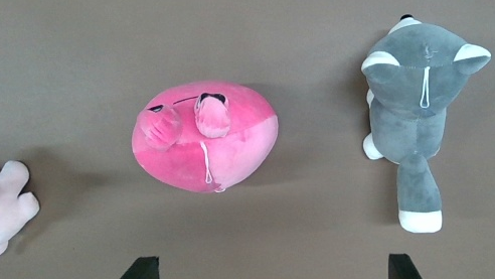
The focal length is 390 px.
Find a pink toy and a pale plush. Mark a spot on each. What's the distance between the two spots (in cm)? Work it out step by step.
Pink toy: at (206, 138), depth ≈ 43.9 cm
Pale plush: at (1, 206), depth ≈ 55.5 cm
Offset across the image ≈ 34.1 cm
Depth offset = 55.5 − 43.9 = 11.6 cm
Total distance = √(offset across the image² + depth offset²) = √(34.1² + 11.6²) = 36.0 cm
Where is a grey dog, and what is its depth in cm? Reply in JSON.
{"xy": [416, 120], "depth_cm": 47.8}
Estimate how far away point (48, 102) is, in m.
0.608
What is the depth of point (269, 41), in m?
0.588
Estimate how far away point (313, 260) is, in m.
0.603
